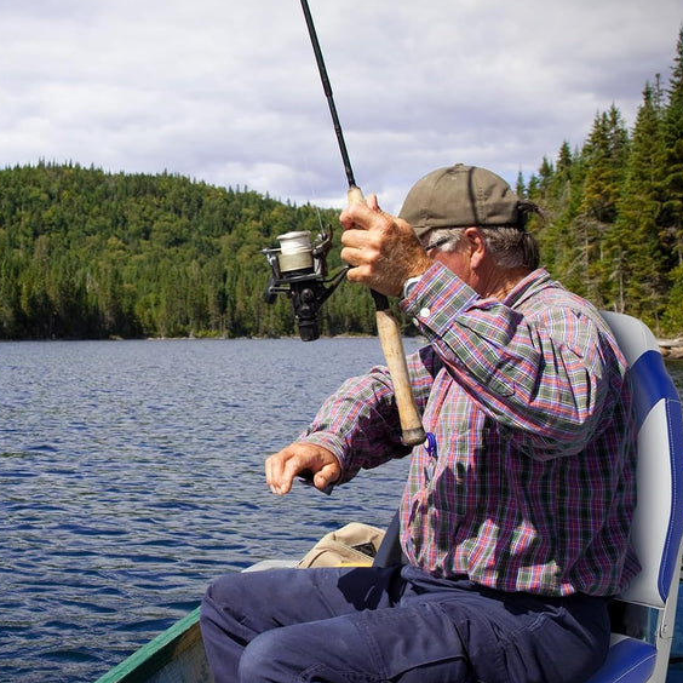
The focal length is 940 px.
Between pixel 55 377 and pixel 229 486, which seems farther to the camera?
pixel 55 377

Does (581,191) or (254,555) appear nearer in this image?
(254,555)

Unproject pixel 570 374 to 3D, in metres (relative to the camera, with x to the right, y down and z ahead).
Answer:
(0.62, 0.09, 2.59)

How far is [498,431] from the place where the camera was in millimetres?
2974

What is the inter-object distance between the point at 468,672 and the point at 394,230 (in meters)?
1.32

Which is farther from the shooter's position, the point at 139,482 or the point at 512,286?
the point at 139,482

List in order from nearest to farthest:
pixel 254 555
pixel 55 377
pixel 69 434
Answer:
pixel 254 555 < pixel 69 434 < pixel 55 377

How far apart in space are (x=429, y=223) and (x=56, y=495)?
14.4 meters

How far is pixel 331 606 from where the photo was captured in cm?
338

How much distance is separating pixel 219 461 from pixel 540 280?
1803 cm

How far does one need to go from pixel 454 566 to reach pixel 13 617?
8064 mm

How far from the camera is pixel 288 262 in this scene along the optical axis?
347 cm

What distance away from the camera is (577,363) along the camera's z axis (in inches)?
103

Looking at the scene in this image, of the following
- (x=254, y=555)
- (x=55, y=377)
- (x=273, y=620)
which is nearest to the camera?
(x=273, y=620)

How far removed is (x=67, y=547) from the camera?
12721 millimetres

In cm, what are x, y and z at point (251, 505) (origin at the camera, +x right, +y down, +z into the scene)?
(-153, 278, 1594)

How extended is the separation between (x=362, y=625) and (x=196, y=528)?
459 inches

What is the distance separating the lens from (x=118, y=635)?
9.36 metres

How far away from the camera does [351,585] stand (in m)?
3.41

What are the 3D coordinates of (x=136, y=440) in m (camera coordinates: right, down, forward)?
(-5.30, 2.55, 24.10)

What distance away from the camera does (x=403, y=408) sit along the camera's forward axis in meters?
3.10

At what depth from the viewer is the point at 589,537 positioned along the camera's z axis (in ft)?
9.63

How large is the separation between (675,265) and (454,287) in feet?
222
